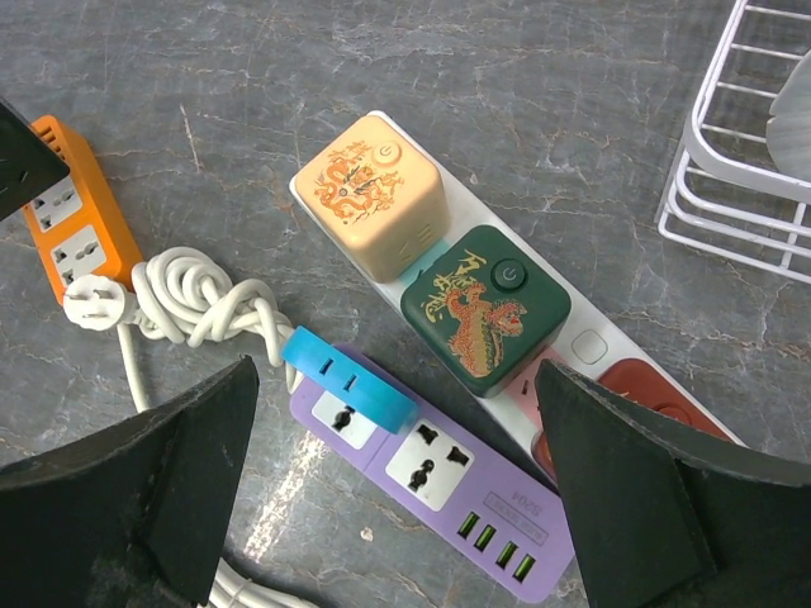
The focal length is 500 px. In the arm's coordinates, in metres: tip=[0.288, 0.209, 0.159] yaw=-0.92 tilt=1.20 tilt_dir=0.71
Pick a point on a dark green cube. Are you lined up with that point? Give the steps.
Dark green cube: at (482, 310)
Where the gripper would land if it went straight down: (436, 414)
Offset right in the picture: about 0.026 m
Offset up in the picture: about 0.036 m
Picture right, in the arm's axes = (cos(yaw), sin(yaw)) = (cos(-0.92), sin(-0.92)) = (0.606, -0.796)
Picture up, in the arm's axes = (-sin(yaw), cos(yaw)) = (0.796, 0.606)
Move = offset right * picture right + offset up * picture up = 0.026 * (0.606, -0.796) + 0.036 * (0.796, 0.606) = (0.044, 0.001) m
Target = tip + move = (0.288, 0.209) + (0.044, 0.001) = (0.332, 0.210) m
Distance to move = sqrt(0.044^2 + 0.001^2) = 0.044 m
Lined up (within 0.02 m)? 0.044 >= 0.02, so no
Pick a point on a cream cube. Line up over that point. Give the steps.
Cream cube: at (370, 193)
Where the gripper would land if it went straight down: (436, 414)
Offset right in the picture: about -0.021 m
Offset up in the picture: about 0.096 m
Picture right, in the arm's axes = (cos(yaw), sin(yaw)) = (cos(-0.92), sin(-0.92)) = (0.606, -0.796)
Picture up, in the arm's axes = (-sin(yaw), cos(yaw)) = (0.796, 0.606)
Move = offset right * picture right + offset up * picture up = -0.021 * (0.606, -0.796) + 0.096 * (0.796, 0.606) = (0.064, 0.075) m
Target = tip + move = (0.288, 0.209) + (0.064, 0.075) = (0.352, 0.284) m
Distance to move = sqrt(0.064^2 + 0.075^2) = 0.099 m
Lined up already (within 0.02 m)? 0.099 >= 0.02, so no
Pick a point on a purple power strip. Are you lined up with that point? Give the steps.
Purple power strip: at (444, 488)
Where the gripper would land if it went straight down: (436, 414)
Offset right in the picture: about 0.002 m
Offset up in the picture: about -0.035 m
Picture right, in the arm's axes = (cos(yaw), sin(yaw)) = (cos(-0.92), sin(-0.92)) = (0.606, -0.796)
Picture up, in the arm's axes = (-sin(yaw), cos(yaw)) = (0.796, 0.606)
Move = offset right * picture right + offset up * picture up = 0.002 * (0.606, -0.796) + (-0.035) * (0.796, 0.606) = (-0.027, -0.023) m
Target = tip + move = (0.288, 0.209) + (-0.027, -0.023) = (0.261, 0.186) m
Distance to move = sqrt((-0.027)^2 + (-0.023)^2) = 0.035 m
Lined up (within 0.02 m)? 0.035 >= 0.02, so no
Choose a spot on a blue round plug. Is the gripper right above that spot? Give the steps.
Blue round plug: at (349, 378)
Where the gripper would land if it went straight down: (436, 414)
Offset right in the picture: about -0.029 m
Offset up in the picture: about 0.010 m
Picture right, in the arm's axes = (cos(yaw), sin(yaw)) = (cos(-0.92), sin(-0.92)) = (0.606, -0.796)
Picture up, in the arm's axes = (-sin(yaw), cos(yaw)) = (0.796, 0.606)
Move = offset right * picture right + offset up * picture up = -0.029 * (0.606, -0.796) + 0.010 * (0.796, 0.606) = (-0.010, 0.029) m
Target = tip + move = (0.288, 0.209) + (-0.010, 0.029) = (0.278, 0.238) m
Distance to move = sqrt((-0.010)^2 + 0.029^2) = 0.031 m
Lined up (within 0.02 m)? 0.031 >= 0.02, so no
